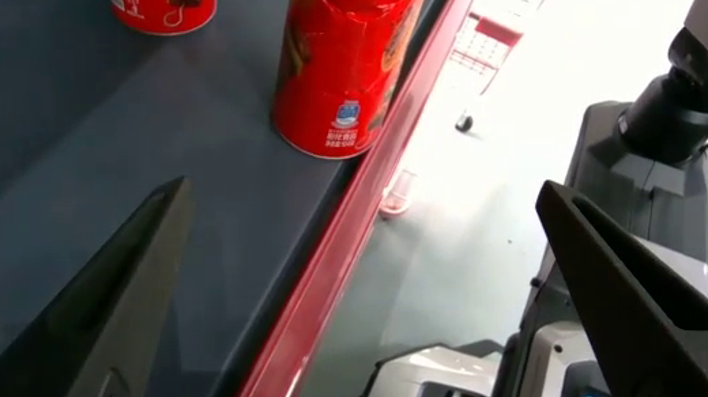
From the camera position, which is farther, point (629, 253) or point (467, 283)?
point (467, 283)

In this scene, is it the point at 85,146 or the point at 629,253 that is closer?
the point at 629,253

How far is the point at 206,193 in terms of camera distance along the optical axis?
229 mm

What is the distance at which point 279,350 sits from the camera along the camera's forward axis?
197 mm

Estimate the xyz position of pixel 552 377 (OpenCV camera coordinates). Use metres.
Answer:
(0.168, 0.152, 0.381)

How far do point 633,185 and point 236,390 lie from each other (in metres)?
0.490

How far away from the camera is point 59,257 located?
0.197 metres

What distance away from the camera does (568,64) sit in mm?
1907

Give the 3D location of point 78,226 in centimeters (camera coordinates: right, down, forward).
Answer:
(-13.2, 1.3, 20.7)

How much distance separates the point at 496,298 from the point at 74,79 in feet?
4.132

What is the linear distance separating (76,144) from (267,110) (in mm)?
105

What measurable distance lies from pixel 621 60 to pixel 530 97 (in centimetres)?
52.8

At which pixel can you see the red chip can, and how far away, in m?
(347, 44), 0.201 m

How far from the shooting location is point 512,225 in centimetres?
146.0

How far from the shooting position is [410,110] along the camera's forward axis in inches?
12.40

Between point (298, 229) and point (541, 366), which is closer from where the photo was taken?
point (298, 229)

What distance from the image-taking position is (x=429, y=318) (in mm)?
1221

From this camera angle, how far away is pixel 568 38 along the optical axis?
199.1 cm
